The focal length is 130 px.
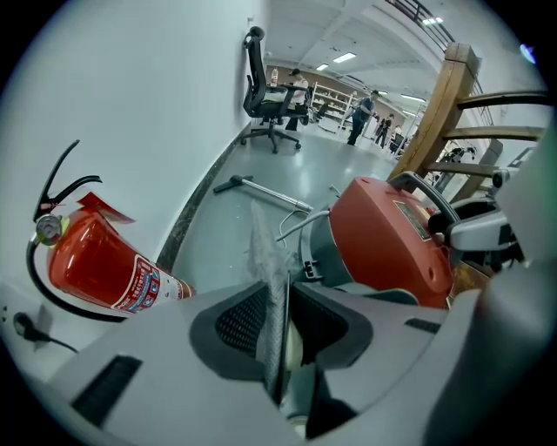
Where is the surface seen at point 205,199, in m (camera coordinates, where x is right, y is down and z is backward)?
(-0.396, -0.110, -0.660)

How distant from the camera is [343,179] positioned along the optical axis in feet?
3.65

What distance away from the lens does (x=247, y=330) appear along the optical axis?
0.08m

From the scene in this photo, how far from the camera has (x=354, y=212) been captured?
127 mm

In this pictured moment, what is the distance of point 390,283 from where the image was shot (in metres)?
0.08

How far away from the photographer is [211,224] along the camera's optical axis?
566 mm

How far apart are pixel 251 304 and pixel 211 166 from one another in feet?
2.74

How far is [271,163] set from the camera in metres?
1.06

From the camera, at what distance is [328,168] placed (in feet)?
3.97

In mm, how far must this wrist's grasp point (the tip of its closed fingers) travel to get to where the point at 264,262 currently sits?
26

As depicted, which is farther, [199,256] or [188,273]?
[199,256]

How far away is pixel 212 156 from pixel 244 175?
24.3cm

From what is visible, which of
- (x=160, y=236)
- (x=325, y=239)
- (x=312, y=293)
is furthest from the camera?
(x=160, y=236)

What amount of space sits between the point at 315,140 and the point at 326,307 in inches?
89.80

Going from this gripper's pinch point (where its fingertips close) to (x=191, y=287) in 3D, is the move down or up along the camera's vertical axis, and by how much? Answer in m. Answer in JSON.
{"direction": "down", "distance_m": 0.170}

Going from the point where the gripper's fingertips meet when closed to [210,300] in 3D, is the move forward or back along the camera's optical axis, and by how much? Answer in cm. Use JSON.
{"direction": "back", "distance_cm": 4.5}

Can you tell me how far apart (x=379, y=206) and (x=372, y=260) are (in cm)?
5.0

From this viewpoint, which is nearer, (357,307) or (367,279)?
(357,307)

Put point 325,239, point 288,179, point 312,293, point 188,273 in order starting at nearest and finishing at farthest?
1. point 312,293
2. point 325,239
3. point 188,273
4. point 288,179

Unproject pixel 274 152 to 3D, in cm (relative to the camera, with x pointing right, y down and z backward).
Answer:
(-3.7, -65.8, -121.8)

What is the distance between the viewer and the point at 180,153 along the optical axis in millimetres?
418

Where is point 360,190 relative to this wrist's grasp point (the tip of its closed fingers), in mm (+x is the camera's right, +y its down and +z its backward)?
(78, -84, -13)

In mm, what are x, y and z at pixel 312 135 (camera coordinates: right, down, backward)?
(599, -1494, -2069)

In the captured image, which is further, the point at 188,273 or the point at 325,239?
the point at 188,273

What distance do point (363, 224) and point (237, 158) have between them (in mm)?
1152

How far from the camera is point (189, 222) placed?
0.53 meters
